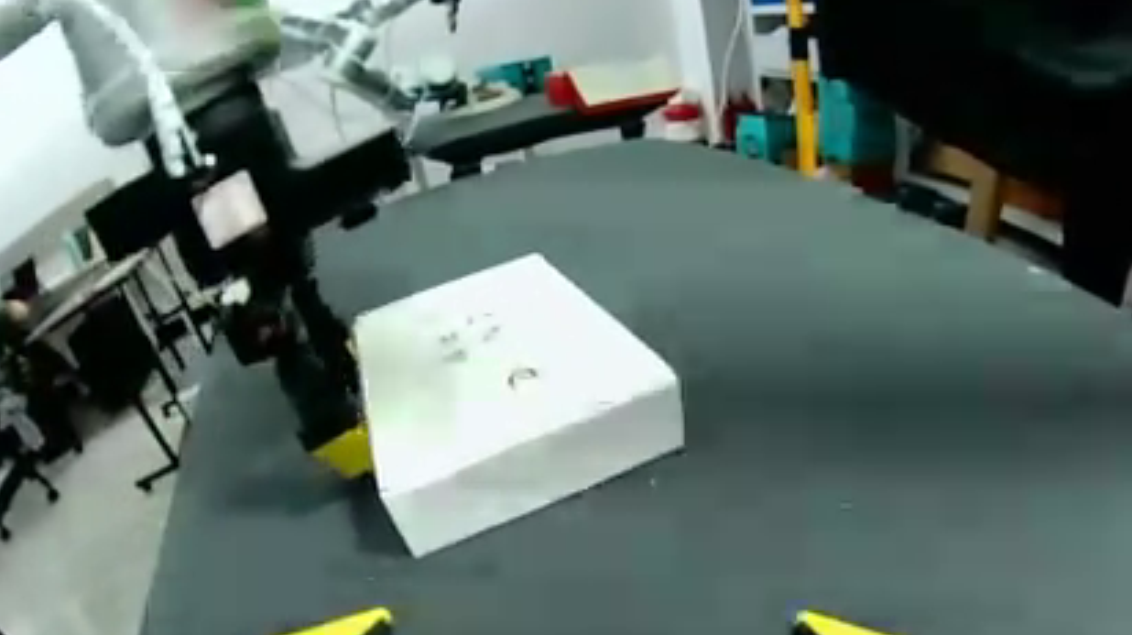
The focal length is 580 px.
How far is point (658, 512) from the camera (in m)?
0.254
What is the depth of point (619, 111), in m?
1.469
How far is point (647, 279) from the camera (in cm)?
45.3
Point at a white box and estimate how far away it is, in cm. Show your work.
Location: (509, 397)
Edges: (372, 443), (636, 340)
Size in pixels = sqrt((636 - 372)**2 + (443 - 340)**2) = 283 px
Physical size ~ 13.9 cm
Distance = focal length * physical size / size in pixels = 580 * 13.9 / 283 = 28.5 cm
